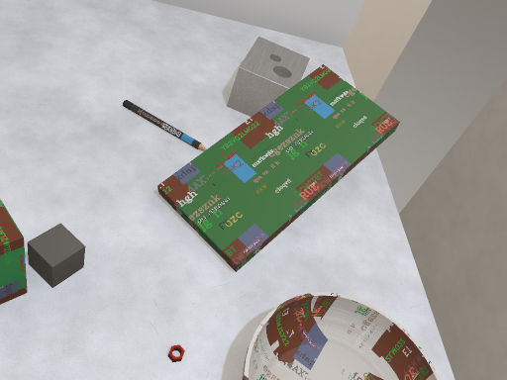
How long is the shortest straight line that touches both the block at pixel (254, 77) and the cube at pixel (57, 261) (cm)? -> 25cm
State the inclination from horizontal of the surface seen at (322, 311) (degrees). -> 64°
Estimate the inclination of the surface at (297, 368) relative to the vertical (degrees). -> 90°
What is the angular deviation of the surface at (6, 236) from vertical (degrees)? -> 88°
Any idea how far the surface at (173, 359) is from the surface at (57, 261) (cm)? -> 10cm
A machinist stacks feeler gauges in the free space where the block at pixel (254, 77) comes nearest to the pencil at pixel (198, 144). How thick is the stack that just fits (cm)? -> 8cm
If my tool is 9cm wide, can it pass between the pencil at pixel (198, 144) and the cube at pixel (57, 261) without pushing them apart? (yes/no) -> Yes
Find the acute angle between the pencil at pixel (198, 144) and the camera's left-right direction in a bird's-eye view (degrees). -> 27°
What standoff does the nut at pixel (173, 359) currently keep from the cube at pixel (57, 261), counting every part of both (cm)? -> 9cm
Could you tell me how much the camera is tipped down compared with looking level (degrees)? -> 44°
